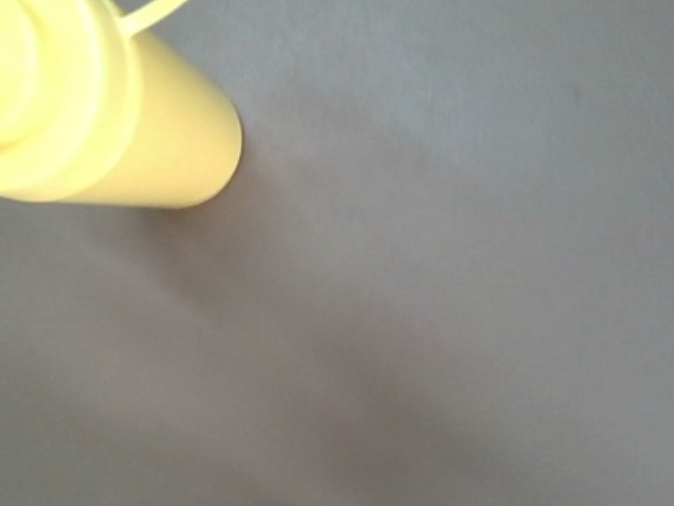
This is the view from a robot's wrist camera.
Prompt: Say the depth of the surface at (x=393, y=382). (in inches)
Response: 12

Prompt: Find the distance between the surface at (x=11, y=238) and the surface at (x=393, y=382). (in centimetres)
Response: 21

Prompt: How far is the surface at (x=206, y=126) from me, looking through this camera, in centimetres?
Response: 25

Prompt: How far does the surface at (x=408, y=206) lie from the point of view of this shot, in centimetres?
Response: 31

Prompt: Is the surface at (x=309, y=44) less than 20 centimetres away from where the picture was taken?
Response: no

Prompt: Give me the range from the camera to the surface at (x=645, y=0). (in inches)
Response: 12

